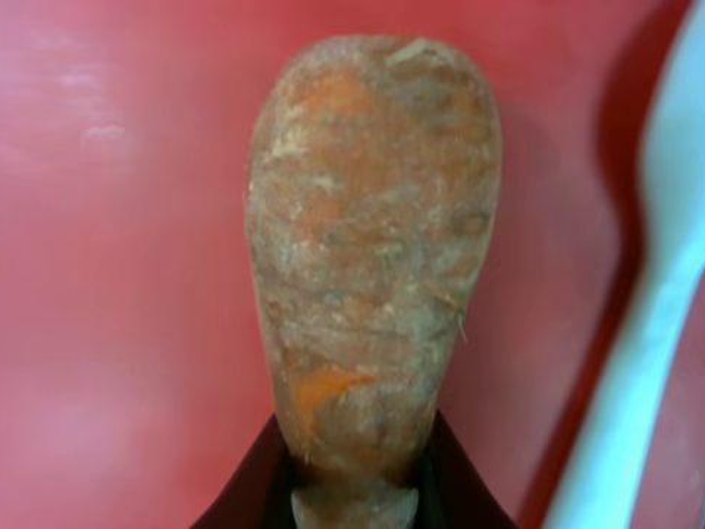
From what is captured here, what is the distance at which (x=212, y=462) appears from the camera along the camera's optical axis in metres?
0.107

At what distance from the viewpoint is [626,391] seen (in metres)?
0.103

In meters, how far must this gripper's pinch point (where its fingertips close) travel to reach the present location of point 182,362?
0.039

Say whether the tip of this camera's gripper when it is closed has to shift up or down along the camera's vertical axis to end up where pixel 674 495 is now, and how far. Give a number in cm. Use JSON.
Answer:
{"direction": "down", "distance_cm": 2.3}

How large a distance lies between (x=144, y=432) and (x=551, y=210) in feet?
0.322

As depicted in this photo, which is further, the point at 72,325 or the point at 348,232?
the point at 72,325

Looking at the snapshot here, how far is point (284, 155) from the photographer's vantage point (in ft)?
0.206

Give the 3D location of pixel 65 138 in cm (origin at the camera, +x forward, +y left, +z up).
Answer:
(8.7, 5.2, 2.3)

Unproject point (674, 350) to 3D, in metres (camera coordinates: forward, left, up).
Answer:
(0.104, -0.072, -0.019)

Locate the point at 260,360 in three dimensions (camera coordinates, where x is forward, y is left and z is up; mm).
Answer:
(101, 19, -20)

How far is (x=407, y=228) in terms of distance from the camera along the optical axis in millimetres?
60

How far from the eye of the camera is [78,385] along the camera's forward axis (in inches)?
3.97

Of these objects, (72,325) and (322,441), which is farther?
(72,325)

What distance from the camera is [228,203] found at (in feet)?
0.300

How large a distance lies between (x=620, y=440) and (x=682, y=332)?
2.8 cm

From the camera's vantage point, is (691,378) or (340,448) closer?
(340,448)

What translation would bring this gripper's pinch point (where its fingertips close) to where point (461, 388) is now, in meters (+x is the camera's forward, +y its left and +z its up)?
(0.009, -0.023, 0.007)

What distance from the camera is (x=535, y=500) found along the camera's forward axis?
4.39 inches

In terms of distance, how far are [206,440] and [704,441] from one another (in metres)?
0.117

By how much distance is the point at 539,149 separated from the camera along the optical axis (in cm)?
9.1

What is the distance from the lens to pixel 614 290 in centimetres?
9.9

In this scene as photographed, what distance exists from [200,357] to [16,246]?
0.134 ft

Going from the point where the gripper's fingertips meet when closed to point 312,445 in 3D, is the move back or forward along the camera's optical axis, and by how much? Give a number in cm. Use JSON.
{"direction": "back", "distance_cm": 2.2}

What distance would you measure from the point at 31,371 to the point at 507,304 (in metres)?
0.100

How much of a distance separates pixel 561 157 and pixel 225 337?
7.6 centimetres
